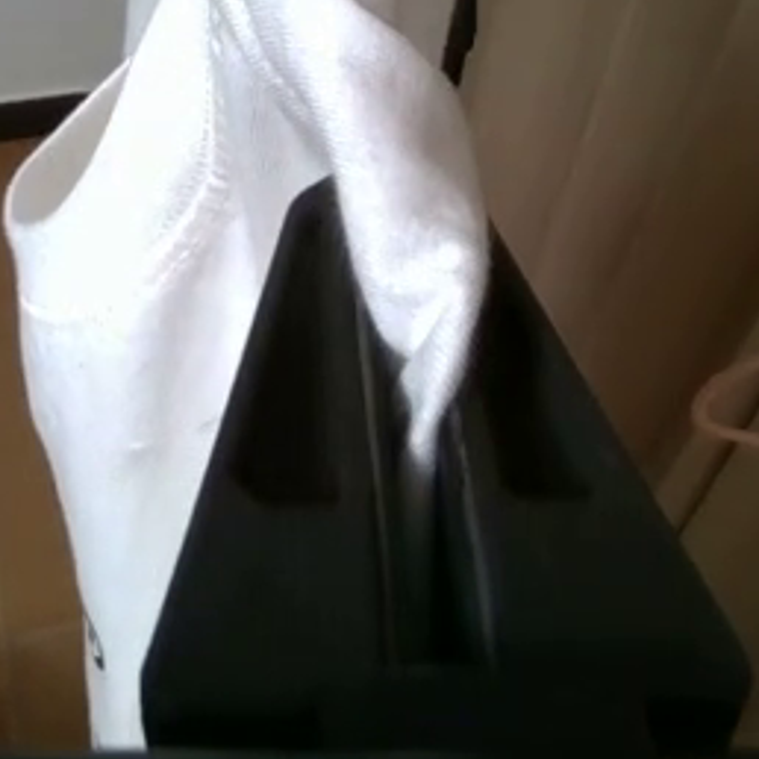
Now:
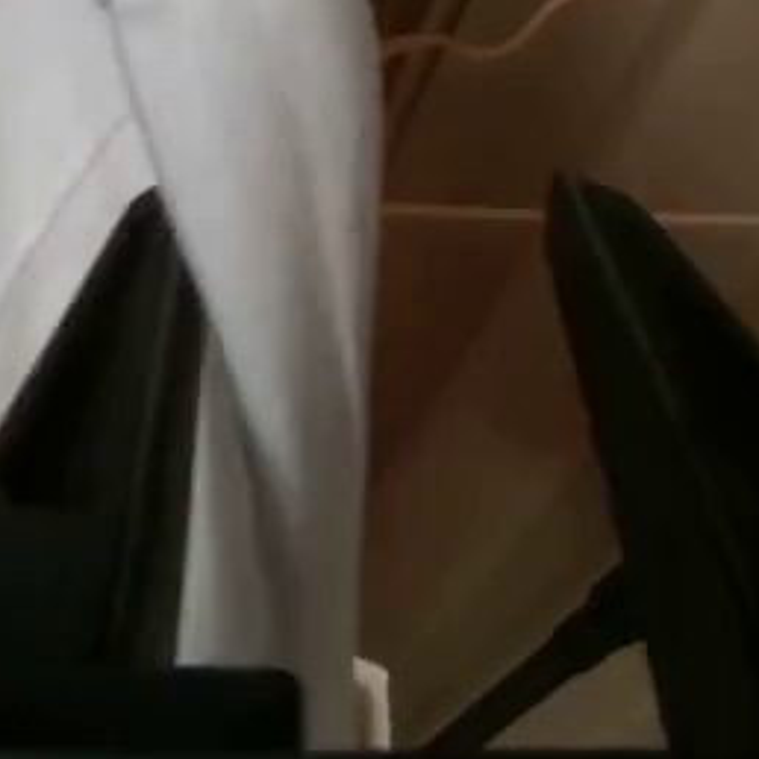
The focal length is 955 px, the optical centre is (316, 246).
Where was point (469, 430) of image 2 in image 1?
out of view
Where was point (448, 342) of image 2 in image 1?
out of view
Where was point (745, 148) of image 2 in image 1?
out of view
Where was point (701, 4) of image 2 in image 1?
out of view
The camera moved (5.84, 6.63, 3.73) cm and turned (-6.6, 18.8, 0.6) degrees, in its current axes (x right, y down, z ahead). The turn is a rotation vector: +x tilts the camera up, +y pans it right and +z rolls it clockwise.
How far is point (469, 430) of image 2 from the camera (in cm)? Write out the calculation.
Same point in image 1: out of view, so can't triangulate
Estimated depth ~ 97.0 cm
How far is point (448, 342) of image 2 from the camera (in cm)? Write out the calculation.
Same point in image 1: out of view, so can't triangulate
Estimated depth ~ 95.2 cm
